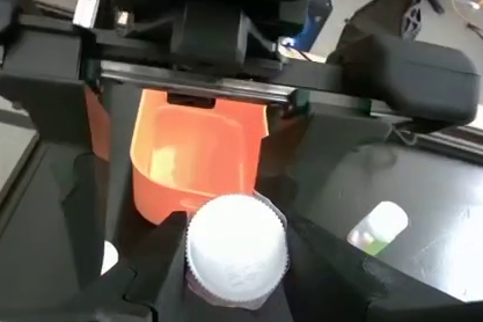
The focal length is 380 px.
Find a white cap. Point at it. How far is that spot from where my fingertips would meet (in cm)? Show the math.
Where the fingertips would meet: pixel (238, 232), depth: about 10.9 cm
White cap: pixel (235, 235), depth: about 8.9 cm
Ahead = object depth - fingertip depth = 8.9 - 10.9 = -2.0 cm
Right of the fingertips: about -0.3 cm
Down from the fingertips: about -0.3 cm
Straight-line distance = sqrt(ahead^2 + right^2 + down^2) = sqrt((-2.0)^2 + (-0.3)^2 + (-0.3)^2) = 2.0 cm
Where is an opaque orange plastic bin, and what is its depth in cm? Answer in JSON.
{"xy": [195, 152], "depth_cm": 43.2}
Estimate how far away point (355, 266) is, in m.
0.07
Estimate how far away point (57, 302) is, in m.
0.29
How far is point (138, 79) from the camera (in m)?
0.14
